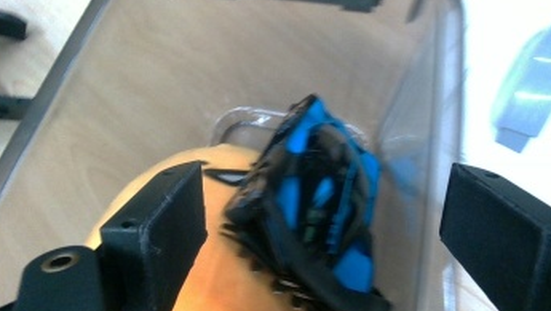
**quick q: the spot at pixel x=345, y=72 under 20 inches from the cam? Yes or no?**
Yes.

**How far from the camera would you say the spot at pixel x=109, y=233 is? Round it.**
The spot at pixel x=109, y=233 sits about 7 centimetres away.

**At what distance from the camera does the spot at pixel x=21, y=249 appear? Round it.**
26 centimetres.

